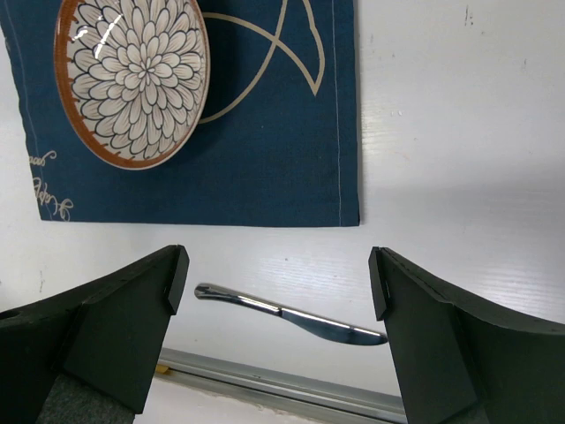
fingertips to the knife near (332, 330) along approach axis (cm): 5.1
lateral correction for the plate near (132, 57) (cm; count right as positive): -16.6
lateral move to align with the knife (cm; use signs: + is right): +4.8
the blue placemat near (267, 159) side-to-side offset relative to the gripper (cm; use signs: + is right): -1.7
